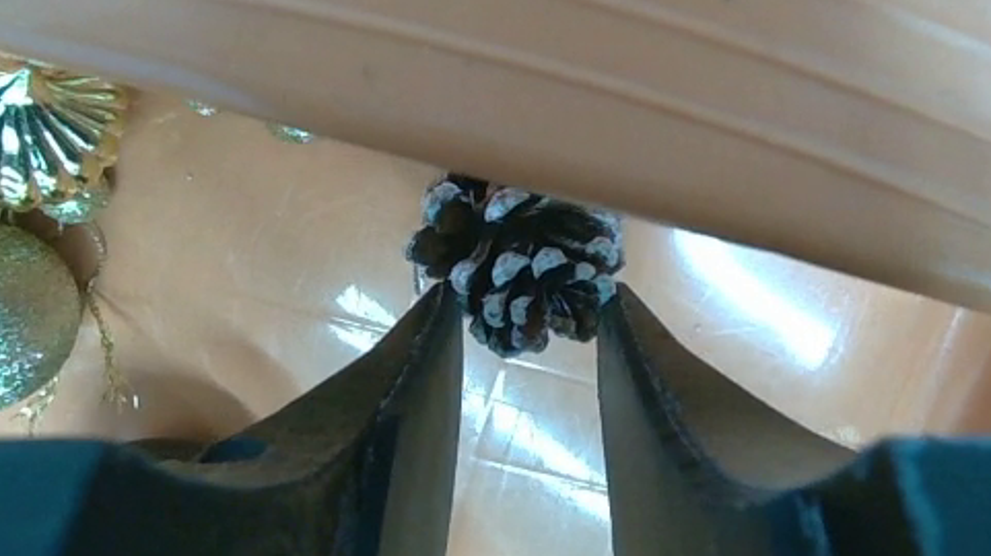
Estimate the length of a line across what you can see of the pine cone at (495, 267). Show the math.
True span ≈ 3.5 cm
Edge pixels: (410, 244), (609, 299)
Span in the image = √((609 − 410)² + (299 − 244)²) = 206 px
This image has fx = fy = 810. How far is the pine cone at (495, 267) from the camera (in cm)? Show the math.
Depth = focal length × true span / span in the image = 810 × 3.5 / 206 = 13.8 cm
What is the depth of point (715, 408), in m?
0.087
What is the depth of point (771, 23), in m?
0.051
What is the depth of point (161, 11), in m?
0.052
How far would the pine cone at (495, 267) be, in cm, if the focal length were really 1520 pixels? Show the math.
Depth = focal length × true span / span in the image = 1520 × 3.5 / 206 = 25.8 cm
